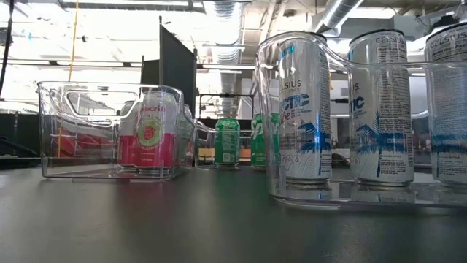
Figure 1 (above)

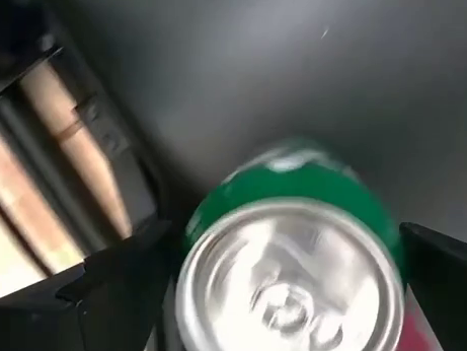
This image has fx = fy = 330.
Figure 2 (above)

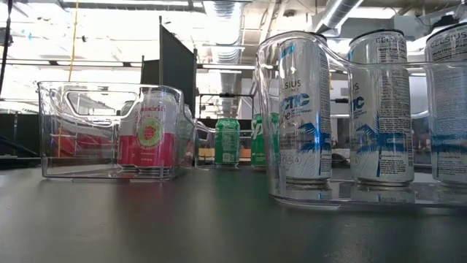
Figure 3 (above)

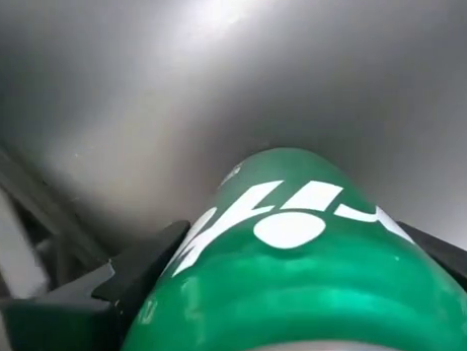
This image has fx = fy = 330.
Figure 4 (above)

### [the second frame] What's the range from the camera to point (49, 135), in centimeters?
20.6 centimetres.

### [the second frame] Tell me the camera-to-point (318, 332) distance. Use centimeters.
8.2 centimetres.

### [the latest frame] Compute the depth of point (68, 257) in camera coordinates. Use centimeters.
15.8 centimetres.

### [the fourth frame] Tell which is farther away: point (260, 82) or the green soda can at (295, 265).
Point (260, 82).

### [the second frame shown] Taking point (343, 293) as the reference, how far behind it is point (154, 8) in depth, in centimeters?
12.0 centimetres.

